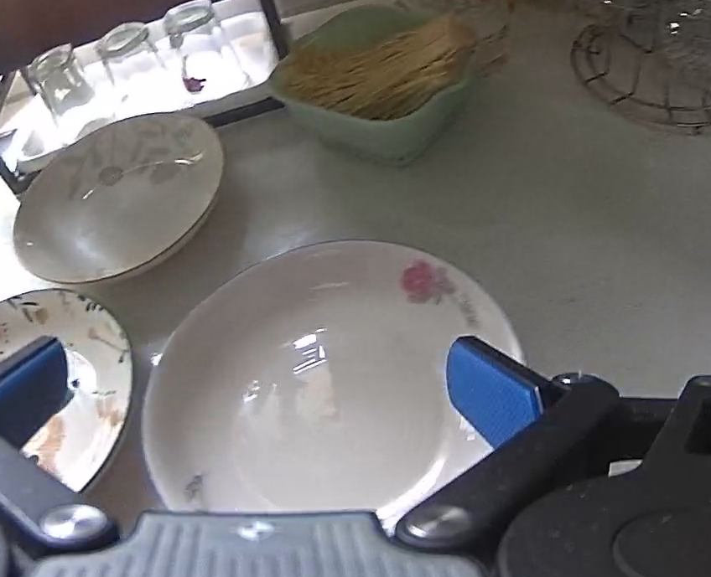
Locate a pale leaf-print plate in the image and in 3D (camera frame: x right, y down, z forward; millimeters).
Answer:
(123, 188), at (-196, -83, 488)

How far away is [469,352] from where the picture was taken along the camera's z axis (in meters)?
0.127

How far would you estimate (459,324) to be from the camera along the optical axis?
1.122ft

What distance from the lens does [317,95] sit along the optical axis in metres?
0.442

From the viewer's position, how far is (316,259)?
14.52 inches

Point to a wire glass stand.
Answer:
(667, 45)

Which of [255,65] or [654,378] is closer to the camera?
[654,378]

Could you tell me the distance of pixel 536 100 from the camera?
0.467 m

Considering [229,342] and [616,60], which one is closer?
[229,342]

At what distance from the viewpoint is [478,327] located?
333 mm

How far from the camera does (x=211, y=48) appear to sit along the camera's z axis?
49.6 cm

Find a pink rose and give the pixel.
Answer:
(424, 281)

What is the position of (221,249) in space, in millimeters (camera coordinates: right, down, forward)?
(-96, -28, 432)

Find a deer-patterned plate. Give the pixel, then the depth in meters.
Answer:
(89, 337), 0.390 meters

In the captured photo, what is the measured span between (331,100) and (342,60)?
0.113 feet

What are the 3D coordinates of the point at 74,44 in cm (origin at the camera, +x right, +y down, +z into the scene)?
(-26.3, -22.7, 50.1)

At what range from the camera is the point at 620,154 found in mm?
419

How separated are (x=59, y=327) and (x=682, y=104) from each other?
508 mm

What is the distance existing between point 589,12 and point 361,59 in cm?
19.6

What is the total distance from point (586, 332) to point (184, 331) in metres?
0.235

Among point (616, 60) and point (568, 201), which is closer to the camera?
point (568, 201)
